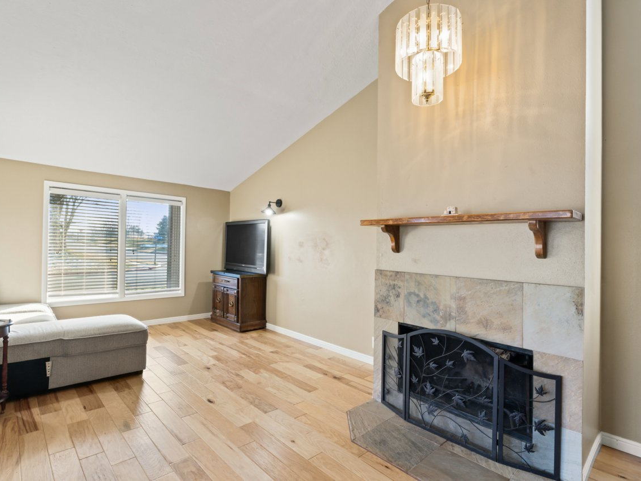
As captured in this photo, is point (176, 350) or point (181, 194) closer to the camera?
point (176, 350)

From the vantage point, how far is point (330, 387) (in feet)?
9.49

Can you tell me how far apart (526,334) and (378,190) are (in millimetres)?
1405

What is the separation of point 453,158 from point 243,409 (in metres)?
2.30

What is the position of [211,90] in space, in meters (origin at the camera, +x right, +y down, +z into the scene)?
(-1.05, -1.44, 3.22)

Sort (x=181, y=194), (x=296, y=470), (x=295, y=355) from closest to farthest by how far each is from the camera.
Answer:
(x=296, y=470), (x=295, y=355), (x=181, y=194)

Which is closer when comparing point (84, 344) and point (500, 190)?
point (500, 190)

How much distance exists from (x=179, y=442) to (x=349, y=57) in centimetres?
332

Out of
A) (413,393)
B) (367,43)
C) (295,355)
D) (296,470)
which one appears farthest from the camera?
(295,355)

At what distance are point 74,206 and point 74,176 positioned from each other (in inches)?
15.3

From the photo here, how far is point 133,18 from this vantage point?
7.72 ft

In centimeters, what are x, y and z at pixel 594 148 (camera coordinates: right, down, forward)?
(156, -53, 200)

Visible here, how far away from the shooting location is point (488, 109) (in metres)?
2.13

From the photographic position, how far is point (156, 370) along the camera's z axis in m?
3.19

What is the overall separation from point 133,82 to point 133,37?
497 millimetres

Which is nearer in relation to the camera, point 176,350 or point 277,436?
point 277,436

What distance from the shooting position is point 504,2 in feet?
6.92

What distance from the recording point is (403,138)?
2568 mm

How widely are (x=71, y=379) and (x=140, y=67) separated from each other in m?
2.64

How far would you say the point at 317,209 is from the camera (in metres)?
4.08

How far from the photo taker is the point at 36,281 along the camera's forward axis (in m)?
3.95

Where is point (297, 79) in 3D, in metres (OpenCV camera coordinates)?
(-0.23, -1.57, 3.29)

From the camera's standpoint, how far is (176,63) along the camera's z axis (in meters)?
2.81
